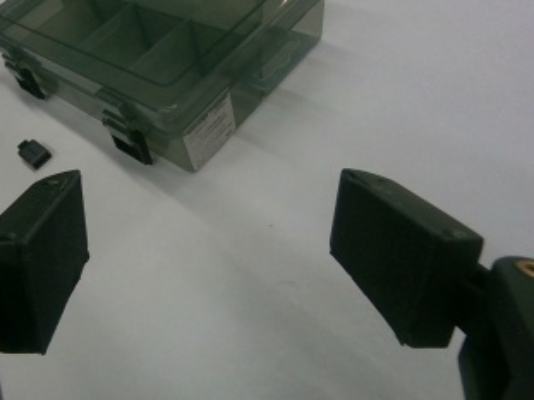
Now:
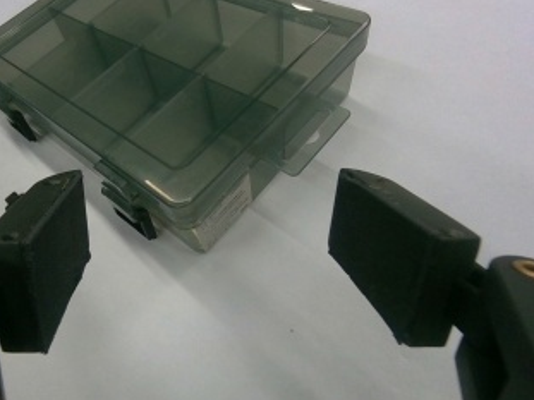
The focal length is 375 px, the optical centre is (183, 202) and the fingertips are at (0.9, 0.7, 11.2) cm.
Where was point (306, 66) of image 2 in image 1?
[275, 3]
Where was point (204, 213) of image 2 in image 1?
[190, 124]
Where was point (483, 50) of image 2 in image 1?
out of view
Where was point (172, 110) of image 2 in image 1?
[163, 47]
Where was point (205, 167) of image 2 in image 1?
[189, 81]
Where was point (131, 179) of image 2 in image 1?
[127, 98]
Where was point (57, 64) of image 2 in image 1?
[62, 23]
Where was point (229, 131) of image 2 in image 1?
[209, 54]
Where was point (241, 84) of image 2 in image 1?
[218, 22]
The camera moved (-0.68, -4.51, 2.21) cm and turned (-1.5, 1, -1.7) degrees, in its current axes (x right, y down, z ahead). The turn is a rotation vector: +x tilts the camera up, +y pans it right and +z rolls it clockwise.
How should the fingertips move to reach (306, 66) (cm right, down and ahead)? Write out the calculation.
In image 1: (275, 3)
Lens distortion: small
With the camera's turn undone = (275, 3) rotated by (1.5, -1, 1.7) degrees = (275, -6)
Disparity in y = -6 − 66 = -72 px
Pixels from centre = -6 − 202 = -208 px
Depth = (focal length × move down − pixels from centre × move ahead) ÷ disparity = (375 × (-4.51) − (-208) × 2.21) ÷ (-72) = (-1691.25 − (-459.68)) ÷ (-72) = -1231.57 ÷ (-72) = 17.1 cm
Right of the camera = (x − centre x) × depth ÷ focal length = (306 − 183) × 17.1 ÷ 375 = 5.6 cm
Down from the camera = (y − centre y) × depth ÷ focal length = (66 − 202) × 17.1 ÷ 375 = -6.2 cm
From the fingertips = (right, down, depth) − fingertips = (5.6, -6.2, 17.1) − (0.9, 0.7, 11.2) = (4.7, -6.9, 5.9) cm
Would the fingertips close on that exact spot? no
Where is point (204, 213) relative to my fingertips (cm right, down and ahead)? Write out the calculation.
In image 1: (190, 124)
Lens distortion: small
With the camera's turn undone = (190, 124) rotated by (1.5, -1, 1.7) degrees = (186, 114)
Disparity in y = 114 − 213 = -99 px
Pixels from centre = 114 − 202 = -88 px
Depth = (focal length × move down − pixels from centre × move ahead) ÷ disparity = (375 × (-4.51) − (-88) × 2.21) ÷ (-99) = (-1691.25 − (-194.48)) ÷ (-99) = -1496.77 ÷ (-99) = 15.1 cm
Right of the camera = (x − centre x) × depth ÷ focal length = (204 − 183) × 15.1 ÷ 375 = 0.8 cm
Down from the camera = (y − centre y) × depth ÷ focal length = (213 − 202) × 15.1 ÷ 375 = 0.4 cm
From the fingertips = (right, down, depth) − fingertips = (0.8, 0.4, 15.1) − (0.9, 0.7, 11.2) = (-0.1, -0.3, 3.9) cm
Would the fingertips close on that exact spot? no
